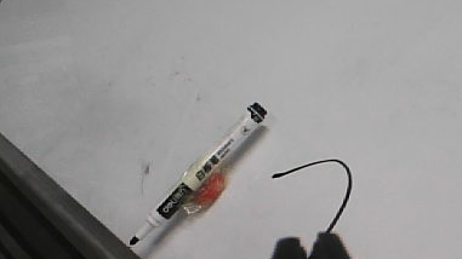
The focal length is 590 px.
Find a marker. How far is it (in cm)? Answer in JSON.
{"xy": [201, 170], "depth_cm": 43.1}
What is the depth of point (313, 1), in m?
0.506
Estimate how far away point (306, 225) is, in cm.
38.7
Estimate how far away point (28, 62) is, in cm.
71.5
